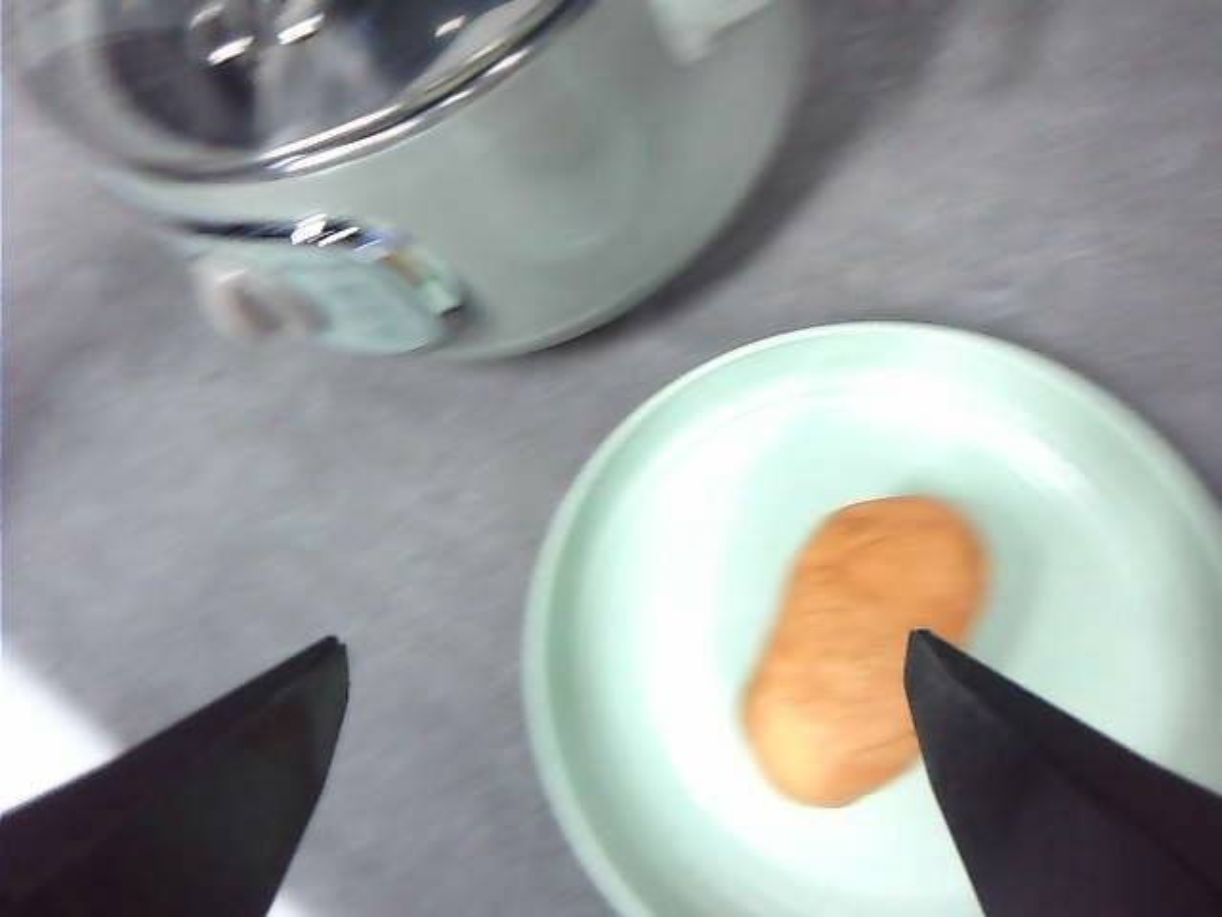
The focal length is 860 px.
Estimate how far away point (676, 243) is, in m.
0.285
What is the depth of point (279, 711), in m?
0.102
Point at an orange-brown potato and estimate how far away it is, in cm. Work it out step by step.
Pixel: (892, 564)
Edges: (796, 797), (925, 497)
Size in pixels = sqrt((925 - 796)**2 + (797 - 497)**2) = 327 px
Physical size ~ 8.4 cm
Depth = focal length * physical size / size in pixels = 860 * 8.4 / 327 = 22.1 cm
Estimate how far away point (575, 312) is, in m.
0.291
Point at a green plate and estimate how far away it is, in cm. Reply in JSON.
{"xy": [676, 533], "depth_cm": 29.4}
